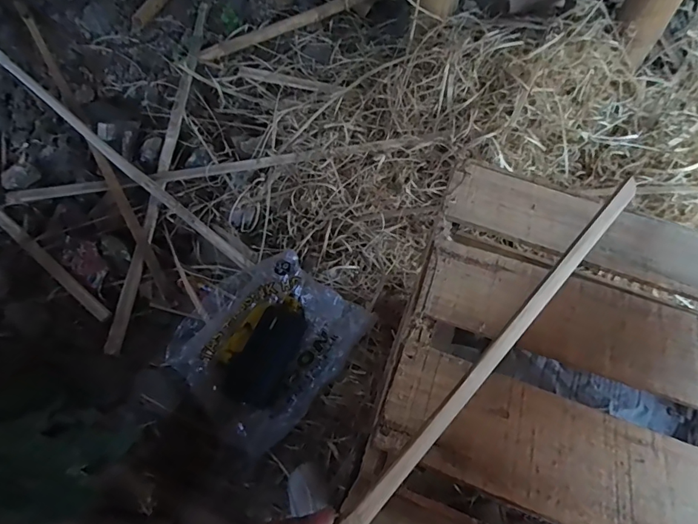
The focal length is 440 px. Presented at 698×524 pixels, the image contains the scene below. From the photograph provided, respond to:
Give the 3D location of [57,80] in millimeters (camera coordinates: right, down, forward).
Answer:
(-689, -427, 1034)

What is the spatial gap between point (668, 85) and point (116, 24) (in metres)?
1.309

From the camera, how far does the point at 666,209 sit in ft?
2.566

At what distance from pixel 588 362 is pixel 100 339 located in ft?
2.396

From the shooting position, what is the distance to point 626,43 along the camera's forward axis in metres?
0.941

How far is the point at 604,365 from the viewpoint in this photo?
0.367 m

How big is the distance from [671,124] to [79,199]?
1198 millimetres

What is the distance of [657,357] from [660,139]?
2.235 feet

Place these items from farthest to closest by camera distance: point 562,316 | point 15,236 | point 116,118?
point 116,118, point 15,236, point 562,316

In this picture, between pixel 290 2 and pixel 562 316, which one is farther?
pixel 290 2

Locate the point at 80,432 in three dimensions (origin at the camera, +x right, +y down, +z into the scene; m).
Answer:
(-0.383, 0.242, 0.618)

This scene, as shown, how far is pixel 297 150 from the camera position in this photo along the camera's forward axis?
0.923 m

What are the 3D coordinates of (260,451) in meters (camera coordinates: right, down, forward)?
(-0.130, 0.280, 0.644)

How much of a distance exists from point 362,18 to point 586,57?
2.035 feet

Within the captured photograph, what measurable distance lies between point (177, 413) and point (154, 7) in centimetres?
102.7

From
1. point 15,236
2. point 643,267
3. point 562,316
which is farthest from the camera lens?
point 15,236

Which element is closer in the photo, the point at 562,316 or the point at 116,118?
the point at 562,316

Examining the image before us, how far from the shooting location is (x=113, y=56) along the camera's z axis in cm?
109.1

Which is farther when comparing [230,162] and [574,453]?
[230,162]

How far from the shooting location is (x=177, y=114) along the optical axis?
995mm

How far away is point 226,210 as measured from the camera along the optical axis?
2.976 feet

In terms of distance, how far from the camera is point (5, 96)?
98.9cm

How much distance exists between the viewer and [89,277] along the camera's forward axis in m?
0.792
